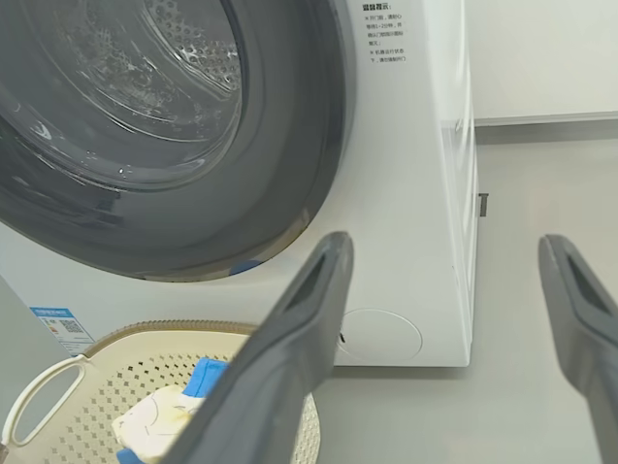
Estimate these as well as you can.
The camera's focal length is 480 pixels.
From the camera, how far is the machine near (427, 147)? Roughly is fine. 37 cm.
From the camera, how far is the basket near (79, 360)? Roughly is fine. 56 cm.
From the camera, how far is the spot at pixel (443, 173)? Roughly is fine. 38 cm.
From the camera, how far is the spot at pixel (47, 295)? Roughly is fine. 65 cm.
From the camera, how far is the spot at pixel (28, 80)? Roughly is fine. 49 cm.
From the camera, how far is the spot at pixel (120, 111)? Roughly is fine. 49 cm.
